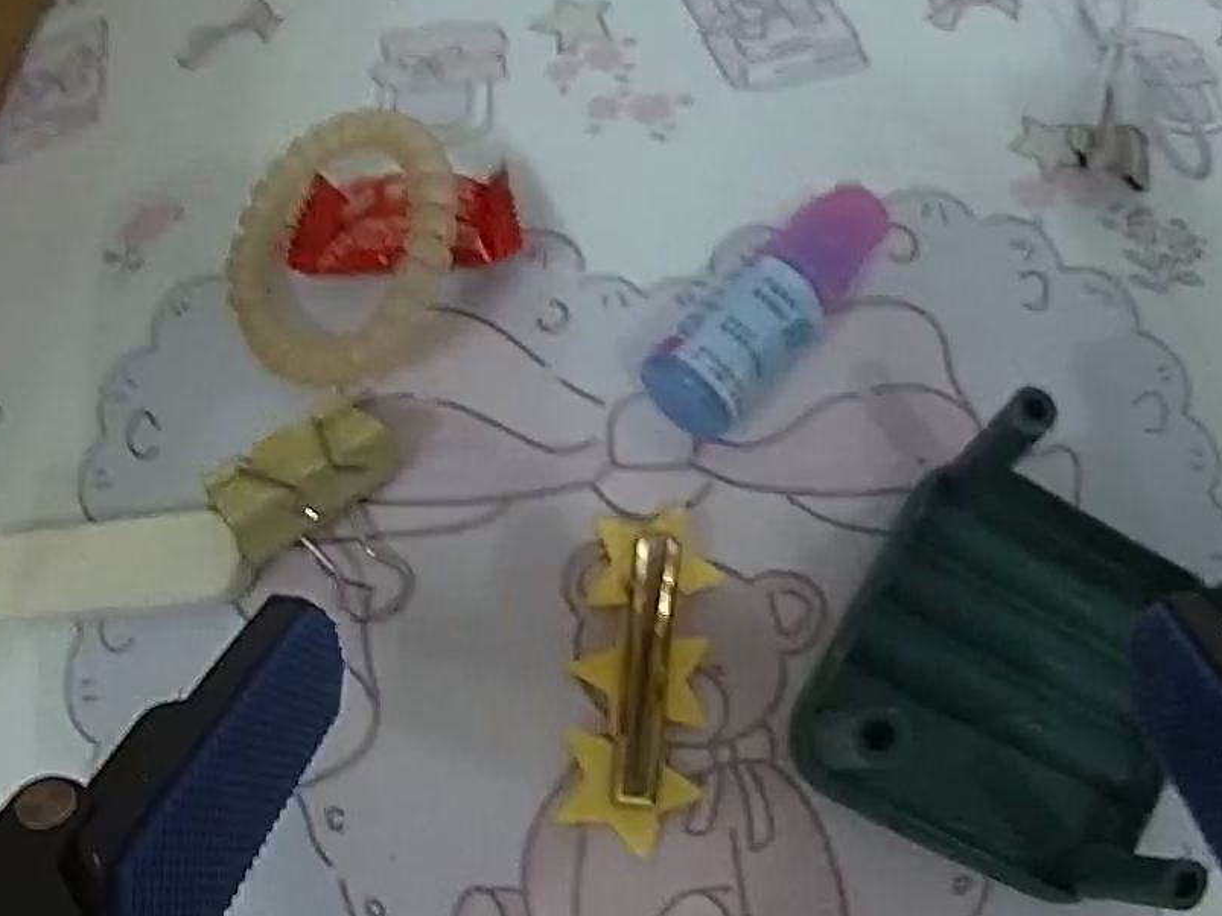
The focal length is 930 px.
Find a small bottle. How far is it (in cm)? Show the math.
Pixel: (770, 308)
Edge pixels: (734, 272), (810, 342)
Apparent span = sqrt((810 - 734)^2 + (342 - 272)^2) = 103 px
Actual span: about 1.8 cm
Depth = focal length * actual span / apparent span = 930 * 1.8 / 103 = 16.3 cm
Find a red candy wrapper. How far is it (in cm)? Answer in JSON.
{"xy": [355, 225], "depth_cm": 16.4}
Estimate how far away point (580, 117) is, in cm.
20.1
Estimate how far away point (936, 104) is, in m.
0.21
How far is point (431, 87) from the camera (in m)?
0.20
